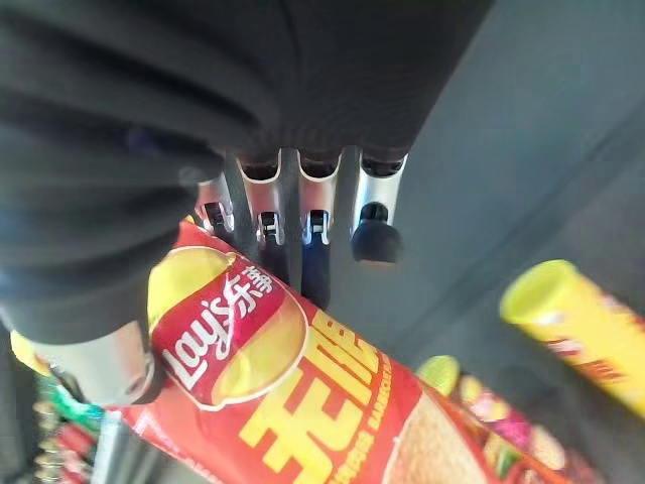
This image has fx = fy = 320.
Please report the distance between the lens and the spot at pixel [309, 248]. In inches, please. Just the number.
5.9
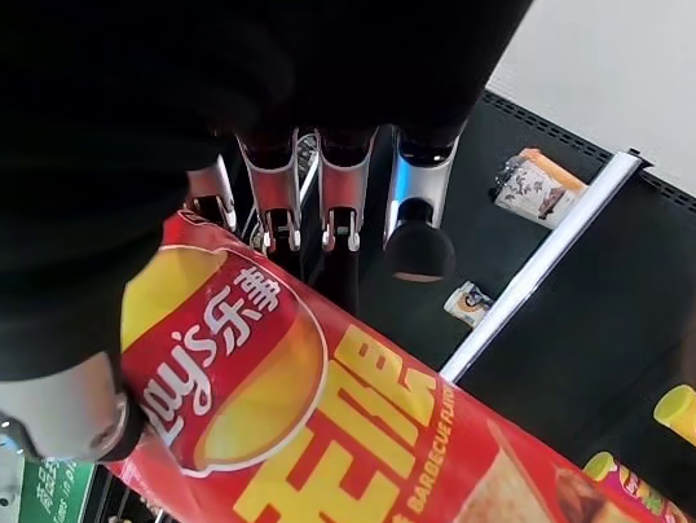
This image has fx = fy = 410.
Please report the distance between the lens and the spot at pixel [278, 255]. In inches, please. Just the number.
5.8
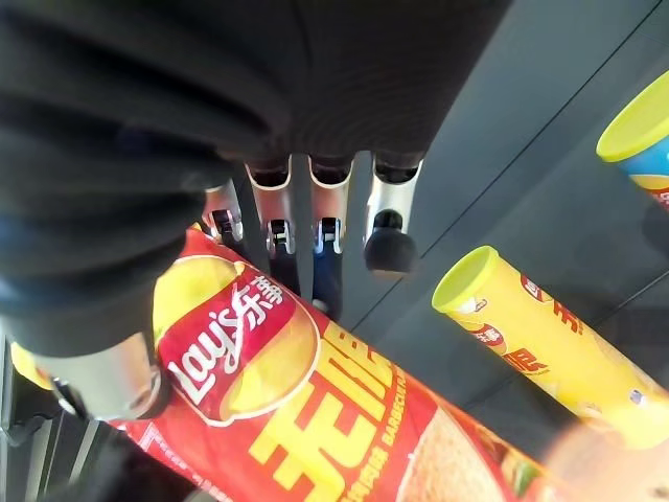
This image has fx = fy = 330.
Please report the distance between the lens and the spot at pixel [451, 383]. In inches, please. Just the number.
18.5
